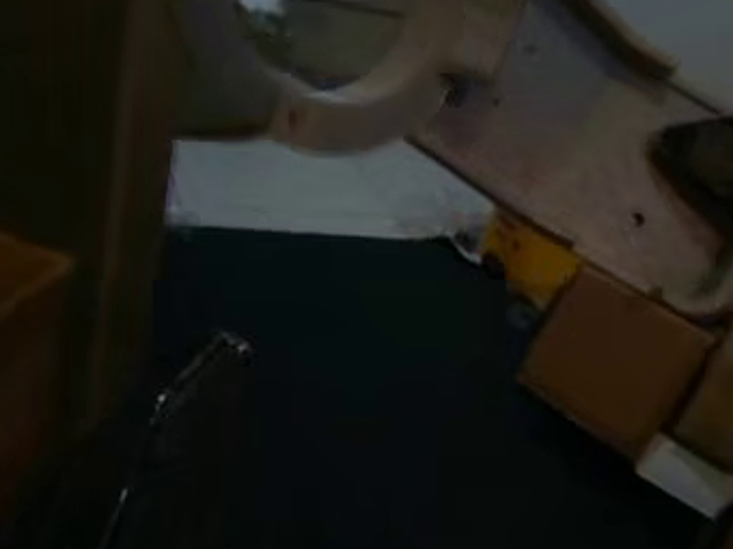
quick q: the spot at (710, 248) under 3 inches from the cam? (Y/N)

N.

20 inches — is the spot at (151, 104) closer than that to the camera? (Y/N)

N.

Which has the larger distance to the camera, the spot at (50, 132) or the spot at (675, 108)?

The spot at (50, 132).

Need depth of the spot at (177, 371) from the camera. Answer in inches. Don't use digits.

Four inches.

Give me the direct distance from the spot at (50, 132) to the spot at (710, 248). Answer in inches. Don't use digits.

Thirty-one inches.

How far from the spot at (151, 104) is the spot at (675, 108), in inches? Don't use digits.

Thirty inches.

